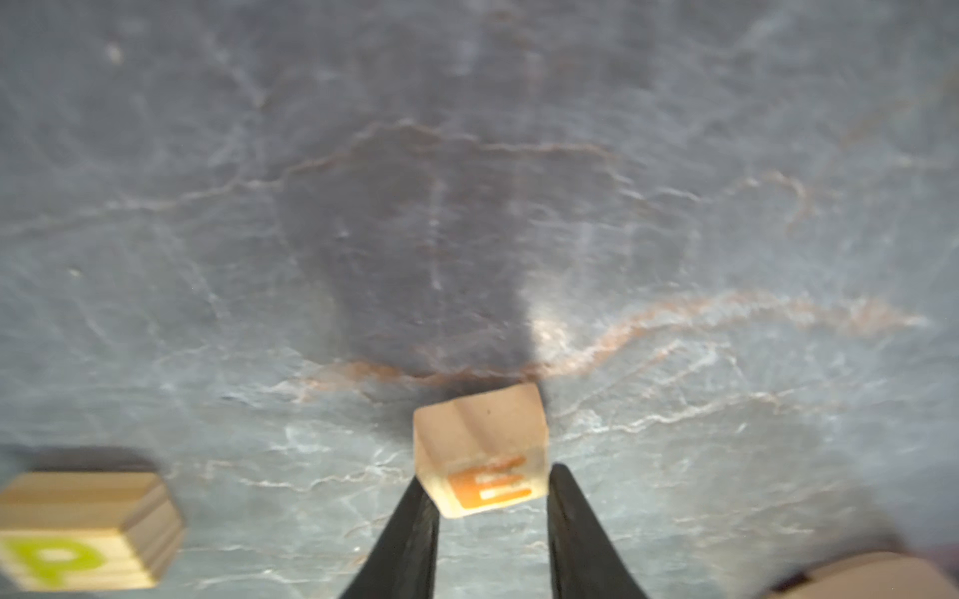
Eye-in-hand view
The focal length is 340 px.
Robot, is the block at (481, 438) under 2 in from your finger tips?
yep
